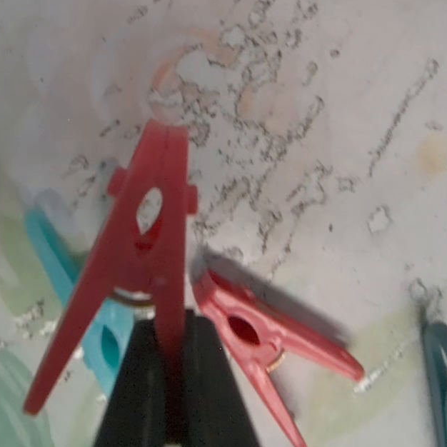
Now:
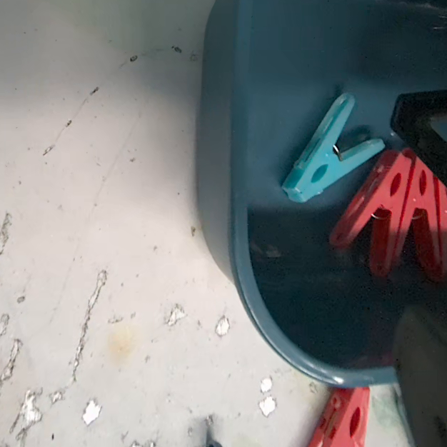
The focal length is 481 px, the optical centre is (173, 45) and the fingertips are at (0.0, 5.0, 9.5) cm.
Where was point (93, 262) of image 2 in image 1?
[426, 46]
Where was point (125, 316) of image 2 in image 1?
[445, 127]
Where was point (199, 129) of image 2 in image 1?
out of view
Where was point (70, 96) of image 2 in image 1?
out of view
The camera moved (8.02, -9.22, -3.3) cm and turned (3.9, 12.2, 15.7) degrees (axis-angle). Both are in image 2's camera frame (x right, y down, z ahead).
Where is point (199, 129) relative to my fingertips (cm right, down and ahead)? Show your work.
Same point in image 1: out of view, so can't triangulate
Estimated depth ≈ 22.2 cm
Right of the camera ≈ 1.2 cm
Down from the camera ≈ 3.6 cm
Offset = (right, down, depth) - fingertips = (1.2, 3.6, 22.2) - (0.0, 5.0, 9.5) = (1.2, -1.4, 12.7) cm
Between the fingers? no
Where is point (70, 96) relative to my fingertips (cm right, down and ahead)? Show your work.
Same point in image 1: out of view, so can't triangulate
Estimated depth ≈ 20.9 cm
Right of the camera ≈ -4.5 cm
Down from the camera ≈ 2.0 cm
Offset = (right, down, depth) - fingertips = (-4.5, 2.0, 20.9) - (0.0, 5.0, 9.5) = (-4.5, -3.0, 11.4) cm
Between the fingers? no
